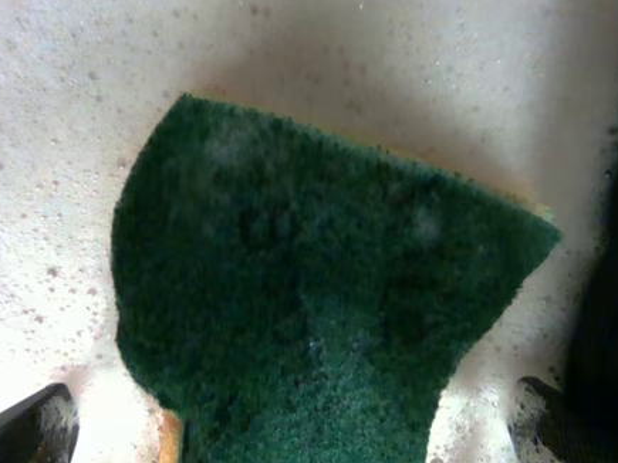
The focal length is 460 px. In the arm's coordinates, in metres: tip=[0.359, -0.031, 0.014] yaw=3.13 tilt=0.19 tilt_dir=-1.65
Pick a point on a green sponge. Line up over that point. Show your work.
Green sponge: pixel (324, 314)
Where the gripper would land: (292, 407)
Error right in the image ≈ 0.006 m
Error up in the image ≈ 0.024 m
Image right, in the arm's axes = (cos(yaw), sin(yaw)) = (cos(3.13), sin(3.13)) = (-1.000, 0.012)
Image up, in the arm's axes = (-sin(yaw), cos(yaw)) = (-0.012, -1.000)
Move = error right * image right + error up * image up = 0.006 * (-1.000, 0.012) + 0.024 * (-0.012, -1.000) = (-0.006, -0.024) m
Goal = tip + move = (0.359, -0.031) + (-0.006, -0.024) = (0.353, -0.055) m
Length of the move = sqrt((-0.006)^2 + (-0.024)^2) = 0.025 m
Lined up already (within 0.02 m)? 0.025 >= 0.02, so no
